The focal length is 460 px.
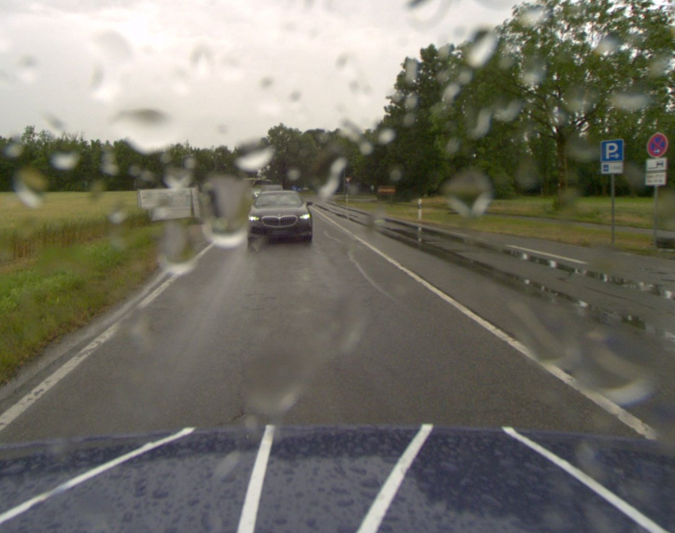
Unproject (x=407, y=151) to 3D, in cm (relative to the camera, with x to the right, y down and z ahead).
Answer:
(646, -1119, 4487)

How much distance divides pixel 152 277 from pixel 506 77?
1034 inches

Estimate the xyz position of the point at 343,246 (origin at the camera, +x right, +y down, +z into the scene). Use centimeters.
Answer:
(6, -57, 1269)

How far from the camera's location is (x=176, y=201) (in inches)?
985

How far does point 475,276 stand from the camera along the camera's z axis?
29.8 ft

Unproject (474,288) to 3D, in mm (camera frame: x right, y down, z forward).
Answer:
(2098, 296, 7885)

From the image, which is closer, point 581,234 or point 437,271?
point 437,271

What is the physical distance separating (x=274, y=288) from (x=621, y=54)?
22579mm

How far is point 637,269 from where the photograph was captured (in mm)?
10672

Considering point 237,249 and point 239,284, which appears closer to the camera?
point 239,284

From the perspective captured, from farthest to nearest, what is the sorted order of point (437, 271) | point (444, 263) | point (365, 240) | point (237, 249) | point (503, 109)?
point (503, 109) → point (365, 240) → point (237, 249) → point (444, 263) → point (437, 271)

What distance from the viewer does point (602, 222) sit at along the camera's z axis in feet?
77.7

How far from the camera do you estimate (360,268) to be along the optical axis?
9564mm

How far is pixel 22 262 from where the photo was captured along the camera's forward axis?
11.5 metres

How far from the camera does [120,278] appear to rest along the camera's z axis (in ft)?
25.9

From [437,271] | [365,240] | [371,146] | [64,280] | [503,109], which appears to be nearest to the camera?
[64,280]

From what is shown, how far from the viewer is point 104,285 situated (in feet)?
24.0

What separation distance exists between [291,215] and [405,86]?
1148 inches

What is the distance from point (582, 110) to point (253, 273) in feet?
71.6

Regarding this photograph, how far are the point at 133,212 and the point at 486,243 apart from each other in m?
16.0

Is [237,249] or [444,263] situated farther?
[237,249]

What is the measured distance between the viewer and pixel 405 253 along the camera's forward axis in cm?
1183

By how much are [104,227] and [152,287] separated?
11.3 metres
